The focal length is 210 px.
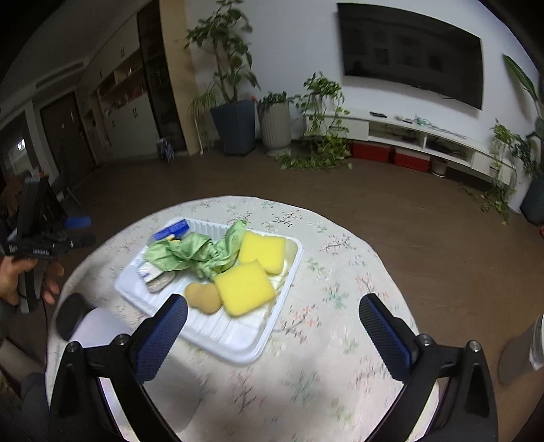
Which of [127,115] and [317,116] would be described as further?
[127,115]

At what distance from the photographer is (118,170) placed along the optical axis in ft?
8.492

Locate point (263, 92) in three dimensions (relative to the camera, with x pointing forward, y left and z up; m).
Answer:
(1.636, 0.085, 1.363)

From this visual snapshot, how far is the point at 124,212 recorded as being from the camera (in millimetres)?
1508

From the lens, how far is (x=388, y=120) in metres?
1.230

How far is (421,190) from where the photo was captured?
47.96 inches

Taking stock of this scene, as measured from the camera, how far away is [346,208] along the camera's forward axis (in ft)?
3.799

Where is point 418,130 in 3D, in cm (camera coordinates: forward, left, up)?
(114.8, -110.6, 80.5)

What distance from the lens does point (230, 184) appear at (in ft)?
4.978

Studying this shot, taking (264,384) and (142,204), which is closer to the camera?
(264,384)

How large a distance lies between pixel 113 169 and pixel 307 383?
3.969 metres

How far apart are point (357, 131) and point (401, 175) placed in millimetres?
496

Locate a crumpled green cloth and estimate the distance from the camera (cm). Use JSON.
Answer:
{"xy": [191, 253], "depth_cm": 26.0}

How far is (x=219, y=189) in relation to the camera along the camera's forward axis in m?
1.492

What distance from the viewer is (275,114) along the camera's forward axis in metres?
1.493

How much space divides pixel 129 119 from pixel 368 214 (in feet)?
10.837

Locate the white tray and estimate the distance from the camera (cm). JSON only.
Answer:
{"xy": [238, 343], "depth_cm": 23.1}

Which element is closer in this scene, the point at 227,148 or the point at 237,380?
the point at 237,380

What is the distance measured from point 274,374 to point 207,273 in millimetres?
165

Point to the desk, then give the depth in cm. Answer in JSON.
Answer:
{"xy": [322, 340], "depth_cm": 22.3}
